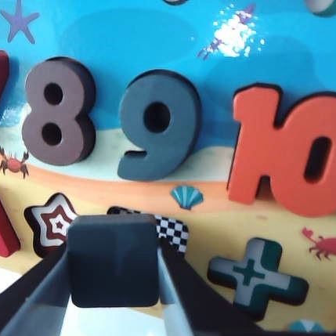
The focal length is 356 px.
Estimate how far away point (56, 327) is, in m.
0.12
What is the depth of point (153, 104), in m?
0.12
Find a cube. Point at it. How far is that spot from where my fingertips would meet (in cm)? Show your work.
Where the fingertips would meet: pixel (114, 250), depth: about 13.7 cm
Cube: pixel (114, 261), depth: about 12.5 cm
Ahead = object depth - fingertip depth = 12.5 - 13.7 = -1.2 cm
Right of the fingertips: about 0.1 cm
Down from the fingertips: about 0.2 cm
Total distance = sqrt(ahead^2 + right^2 + down^2) = sqrt((-1.2)^2 + 0.1^2 + 0.2^2) = 1.2 cm
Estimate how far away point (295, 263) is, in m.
0.13
